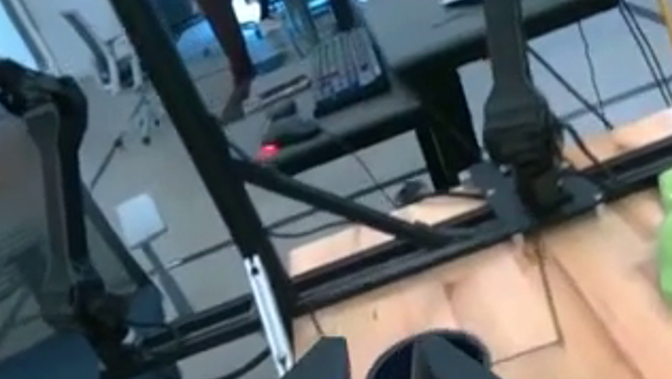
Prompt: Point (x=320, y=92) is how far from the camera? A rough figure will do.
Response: ~1.4 m

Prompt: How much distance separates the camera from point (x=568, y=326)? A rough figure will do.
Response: ~0.7 m

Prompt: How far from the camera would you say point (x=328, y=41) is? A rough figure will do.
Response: ~1.8 m

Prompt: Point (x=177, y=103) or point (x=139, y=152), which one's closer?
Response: Point (x=177, y=103)

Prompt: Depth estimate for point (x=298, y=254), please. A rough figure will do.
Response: ~1.0 m

